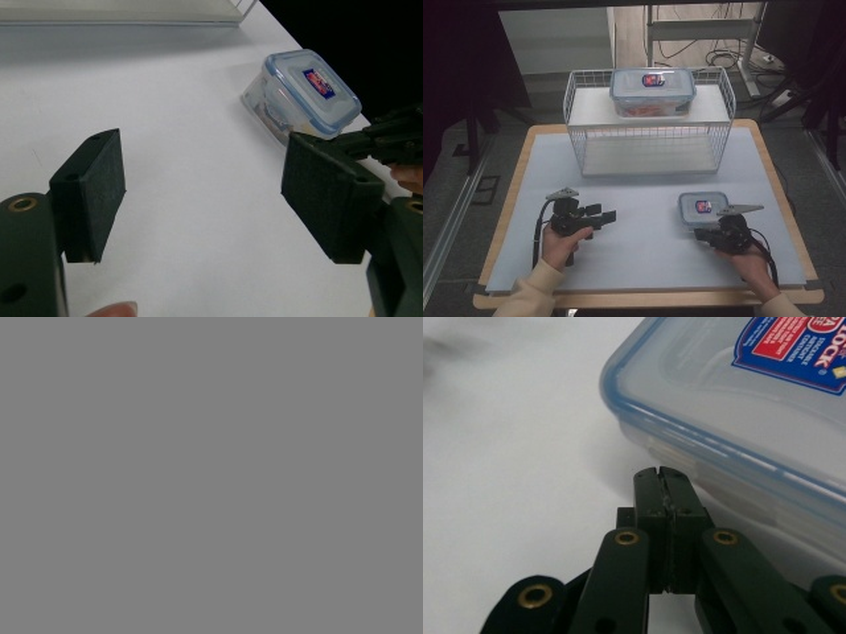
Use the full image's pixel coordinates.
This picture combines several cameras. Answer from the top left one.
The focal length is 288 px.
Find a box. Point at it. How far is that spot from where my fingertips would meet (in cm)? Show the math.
Where the fingertips would meet: pixel (197, 146), depth ≈ 10.8 cm
Box: pixel (301, 95), depth ≈ 25.9 cm
Ahead = object depth - fingertip depth = 25.9 - 10.8 = 15.1 cm
Right of the fingertips ≈ 10.1 cm
Down from the fingertips ≈ -5.2 cm
Distance = √(ahead² + right² + down²) = √(15.1² + 10.1² + (-5.2)²) = 18.9 cm
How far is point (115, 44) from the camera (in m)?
0.24
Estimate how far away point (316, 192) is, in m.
0.09
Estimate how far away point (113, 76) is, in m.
0.22
